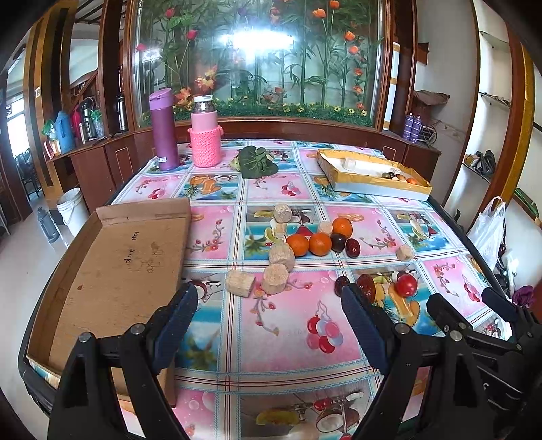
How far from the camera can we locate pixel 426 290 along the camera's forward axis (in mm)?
233

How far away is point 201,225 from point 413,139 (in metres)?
1.616

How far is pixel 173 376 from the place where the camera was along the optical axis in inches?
5.67

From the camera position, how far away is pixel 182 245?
26.2 cm

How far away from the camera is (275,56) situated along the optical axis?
101.7 centimetres

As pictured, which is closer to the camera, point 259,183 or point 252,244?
point 252,244

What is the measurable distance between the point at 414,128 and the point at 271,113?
107.1cm

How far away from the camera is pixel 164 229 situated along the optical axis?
310mm

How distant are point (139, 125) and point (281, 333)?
1.600 m

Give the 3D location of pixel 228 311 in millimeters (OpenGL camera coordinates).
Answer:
(-46, -92, -215)

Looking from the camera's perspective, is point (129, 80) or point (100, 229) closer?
point (100, 229)

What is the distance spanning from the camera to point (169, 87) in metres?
1.058

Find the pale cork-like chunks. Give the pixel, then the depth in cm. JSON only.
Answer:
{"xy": [274, 283], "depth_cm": 22.5}

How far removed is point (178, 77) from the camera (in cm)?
102.2

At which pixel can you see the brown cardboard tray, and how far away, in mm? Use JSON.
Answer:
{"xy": [111, 271], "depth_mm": 232}

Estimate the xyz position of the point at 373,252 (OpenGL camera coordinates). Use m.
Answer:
(0.161, -0.038, -0.296)

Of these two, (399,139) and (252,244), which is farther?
(399,139)

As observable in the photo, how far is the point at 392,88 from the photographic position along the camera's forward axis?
1166 mm

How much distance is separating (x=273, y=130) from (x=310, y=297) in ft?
4.086
